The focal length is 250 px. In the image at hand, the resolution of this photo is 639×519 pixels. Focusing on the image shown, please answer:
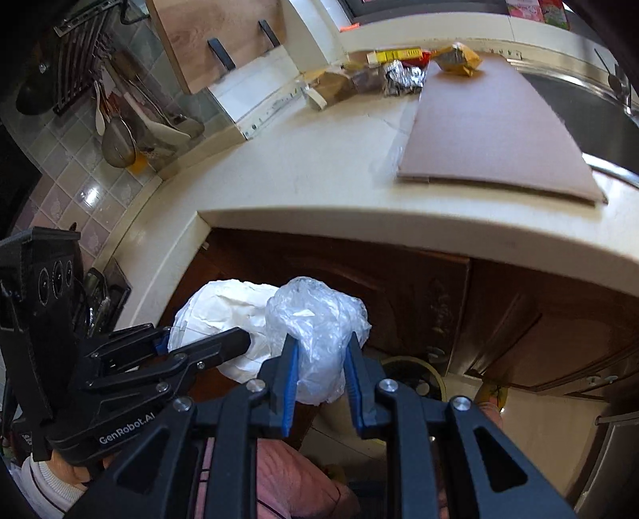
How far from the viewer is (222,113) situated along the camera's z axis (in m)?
0.37

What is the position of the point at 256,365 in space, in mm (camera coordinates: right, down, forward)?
(-44, 63, 156)

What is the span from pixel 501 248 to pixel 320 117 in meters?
0.30

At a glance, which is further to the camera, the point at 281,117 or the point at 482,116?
the point at 281,117

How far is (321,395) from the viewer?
114 mm

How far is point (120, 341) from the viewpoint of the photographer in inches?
5.06

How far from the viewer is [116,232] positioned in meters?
0.59

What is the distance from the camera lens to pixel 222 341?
0.445 feet

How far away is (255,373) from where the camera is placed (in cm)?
15.6

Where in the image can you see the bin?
(415, 375)

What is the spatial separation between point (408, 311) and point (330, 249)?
0.14 m

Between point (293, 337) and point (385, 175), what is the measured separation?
138mm

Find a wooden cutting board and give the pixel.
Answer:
(217, 32)

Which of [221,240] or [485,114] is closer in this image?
[485,114]

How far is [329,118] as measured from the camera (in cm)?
28.8

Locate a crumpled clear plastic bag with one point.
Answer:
(319, 319)

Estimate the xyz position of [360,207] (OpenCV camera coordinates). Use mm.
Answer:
(29, -48, 168)

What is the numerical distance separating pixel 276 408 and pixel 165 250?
0.33 m

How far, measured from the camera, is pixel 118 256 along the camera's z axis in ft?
1.69

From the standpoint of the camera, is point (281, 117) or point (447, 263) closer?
point (447, 263)
